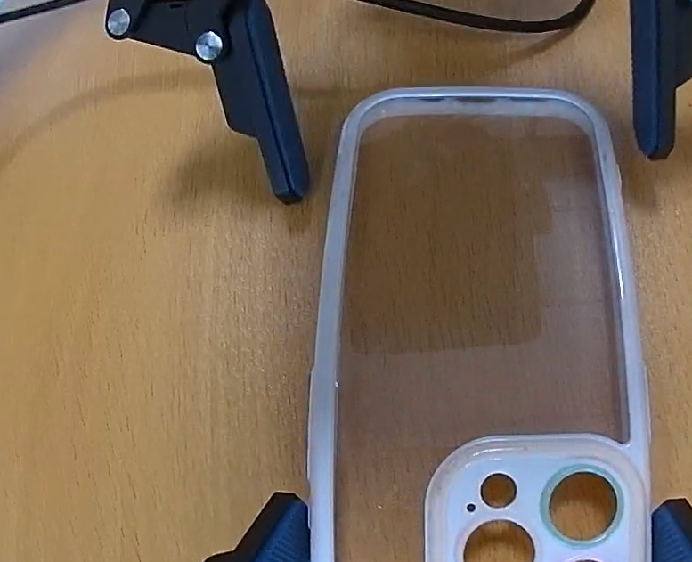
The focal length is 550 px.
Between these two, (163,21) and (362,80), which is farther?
(362,80)

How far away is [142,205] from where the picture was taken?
0.168m

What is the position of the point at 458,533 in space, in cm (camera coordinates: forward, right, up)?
(10.3, 2.2, -5.2)

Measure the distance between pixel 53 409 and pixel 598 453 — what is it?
0.149 m

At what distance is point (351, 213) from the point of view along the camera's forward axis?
0.149 meters

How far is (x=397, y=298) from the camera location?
136 mm

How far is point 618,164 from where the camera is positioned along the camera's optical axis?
140 mm

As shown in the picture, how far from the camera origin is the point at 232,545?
119 mm

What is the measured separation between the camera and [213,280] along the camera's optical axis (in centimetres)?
15.0

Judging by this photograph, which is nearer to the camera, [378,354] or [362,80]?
[378,354]

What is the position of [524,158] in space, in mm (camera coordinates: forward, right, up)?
(146, 48, 35)

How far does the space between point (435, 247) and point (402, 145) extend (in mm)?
35

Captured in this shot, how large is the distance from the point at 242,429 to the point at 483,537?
0.206 feet

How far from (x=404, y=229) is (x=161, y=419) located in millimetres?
81

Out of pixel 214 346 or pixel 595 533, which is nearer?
pixel 595 533

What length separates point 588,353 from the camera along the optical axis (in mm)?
120

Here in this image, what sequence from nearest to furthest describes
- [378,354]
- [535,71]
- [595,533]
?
[595,533] → [378,354] → [535,71]

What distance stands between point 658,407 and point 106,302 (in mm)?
155

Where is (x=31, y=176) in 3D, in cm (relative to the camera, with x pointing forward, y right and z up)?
(18.9, -12.6, 4.4)

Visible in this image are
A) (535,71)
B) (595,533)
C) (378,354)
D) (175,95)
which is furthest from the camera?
(175,95)

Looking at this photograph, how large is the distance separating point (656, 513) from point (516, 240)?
0.076 meters

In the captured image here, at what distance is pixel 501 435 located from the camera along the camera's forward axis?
11.6cm

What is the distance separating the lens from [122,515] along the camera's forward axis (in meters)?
0.128
